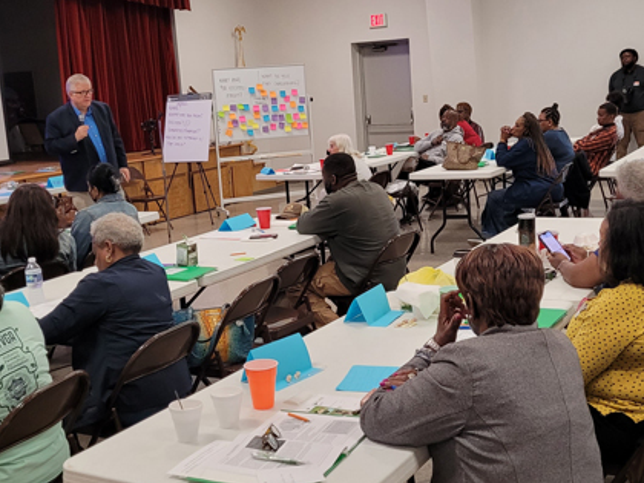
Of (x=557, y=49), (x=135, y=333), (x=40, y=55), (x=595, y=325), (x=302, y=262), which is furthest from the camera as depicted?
(x=557, y=49)

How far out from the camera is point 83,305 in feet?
9.15

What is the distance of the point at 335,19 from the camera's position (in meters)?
12.9

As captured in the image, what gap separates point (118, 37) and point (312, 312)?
6894mm

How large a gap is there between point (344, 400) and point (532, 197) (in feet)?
16.1

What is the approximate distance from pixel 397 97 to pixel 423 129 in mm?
876

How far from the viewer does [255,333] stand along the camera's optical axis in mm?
3622

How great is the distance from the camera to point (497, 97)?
12447 mm

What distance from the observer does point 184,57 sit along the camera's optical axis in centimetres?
1130

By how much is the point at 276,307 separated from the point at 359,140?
368 inches

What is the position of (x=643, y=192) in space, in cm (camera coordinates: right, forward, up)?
(143, 352, 22)

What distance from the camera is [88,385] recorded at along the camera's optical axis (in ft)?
7.92

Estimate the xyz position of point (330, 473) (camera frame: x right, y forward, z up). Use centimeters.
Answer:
(2, 172, -50)

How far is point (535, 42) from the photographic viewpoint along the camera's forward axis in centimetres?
1199

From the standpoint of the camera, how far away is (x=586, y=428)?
1713mm

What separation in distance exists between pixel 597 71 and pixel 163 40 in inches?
247

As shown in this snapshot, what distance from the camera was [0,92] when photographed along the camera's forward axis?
8466mm

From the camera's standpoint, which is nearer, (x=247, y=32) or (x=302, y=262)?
(x=302, y=262)

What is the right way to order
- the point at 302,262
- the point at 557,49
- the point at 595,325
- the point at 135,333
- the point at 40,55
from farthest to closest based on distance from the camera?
the point at 557,49 → the point at 40,55 → the point at 302,262 → the point at 135,333 → the point at 595,325

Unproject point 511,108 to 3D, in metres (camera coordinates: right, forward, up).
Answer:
(2.96, 12.40, 2.08)

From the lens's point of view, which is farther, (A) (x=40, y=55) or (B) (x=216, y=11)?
(B) (x=216, y=11)

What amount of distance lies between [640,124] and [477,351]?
10.8 metres
